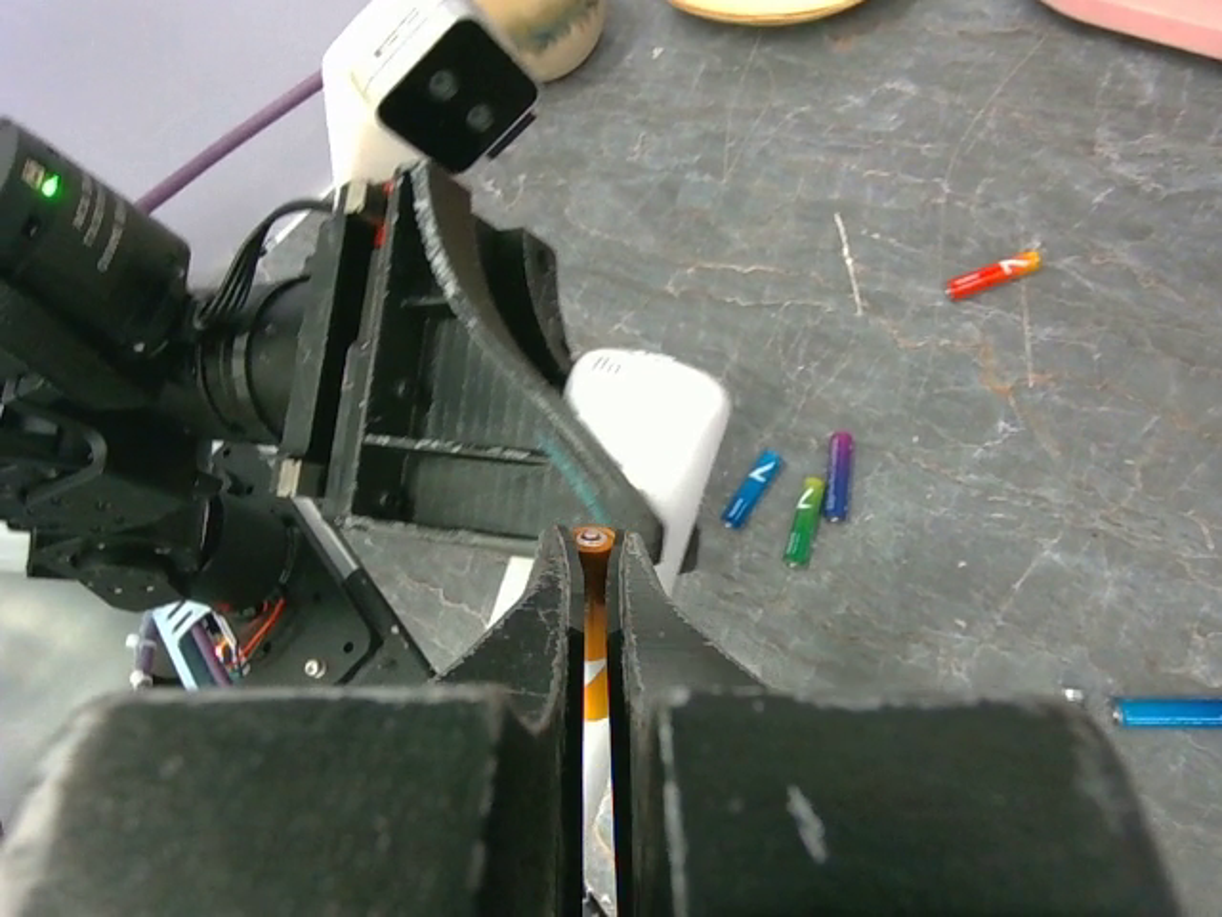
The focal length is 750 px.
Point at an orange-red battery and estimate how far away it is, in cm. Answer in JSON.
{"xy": [1020, 266], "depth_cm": 36.1}
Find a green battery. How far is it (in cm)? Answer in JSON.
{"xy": [804, 526], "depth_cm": 34.8}
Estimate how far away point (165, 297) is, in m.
0.228
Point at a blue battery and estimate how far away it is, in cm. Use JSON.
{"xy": [760, 476], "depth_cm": 36.4}
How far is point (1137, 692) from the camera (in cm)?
28.8
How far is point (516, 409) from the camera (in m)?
0.190
